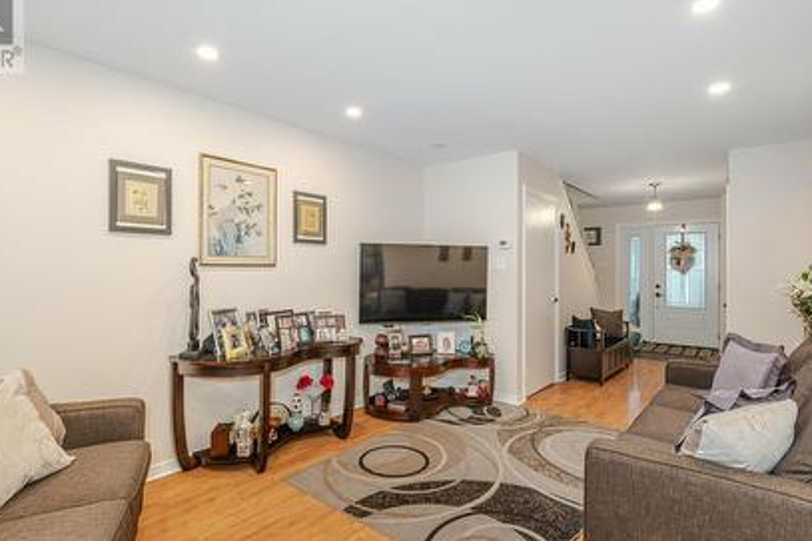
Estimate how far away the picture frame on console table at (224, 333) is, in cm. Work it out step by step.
Edges: (225, 308), (227, 359)
Actual size ≈ 33.8 cm
Size in pixels = sqrt((227 - 225)^2 + (359 - 308)^2) = 51 px
Focal length ≈ 440 px
Depth = focal length * actual size / size in pixels = 440 * 33.8 / 51 = 291.6 cm
